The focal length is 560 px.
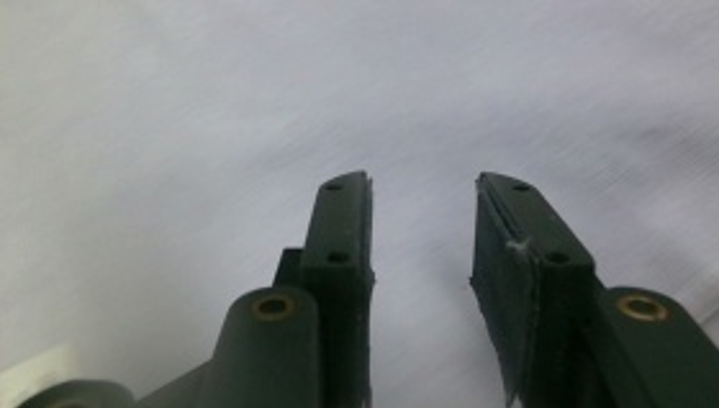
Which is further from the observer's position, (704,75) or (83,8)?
(83,8)

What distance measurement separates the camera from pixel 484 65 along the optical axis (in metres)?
0.174

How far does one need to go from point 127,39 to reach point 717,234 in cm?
22.4

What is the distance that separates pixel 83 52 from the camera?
237 millimetres

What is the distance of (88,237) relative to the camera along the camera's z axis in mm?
190

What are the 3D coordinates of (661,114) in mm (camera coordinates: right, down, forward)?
(82, -25, 148)

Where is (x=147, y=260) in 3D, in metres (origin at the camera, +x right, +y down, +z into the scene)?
(-0.067, 0.018, 0.180)

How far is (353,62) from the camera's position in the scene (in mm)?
194

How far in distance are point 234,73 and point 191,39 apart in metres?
0.032

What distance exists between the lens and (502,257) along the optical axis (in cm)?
8.6

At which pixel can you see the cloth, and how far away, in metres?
(409, 44), 0.190 metres

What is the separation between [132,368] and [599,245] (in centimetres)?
13.3

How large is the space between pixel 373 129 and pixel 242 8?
0.295 ft

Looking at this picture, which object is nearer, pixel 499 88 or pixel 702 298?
pixel 702 298

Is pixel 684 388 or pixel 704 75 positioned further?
pixel 704 75

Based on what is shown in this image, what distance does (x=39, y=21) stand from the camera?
0.838ft

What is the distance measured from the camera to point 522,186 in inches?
3.76

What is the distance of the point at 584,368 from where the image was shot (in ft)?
0.243
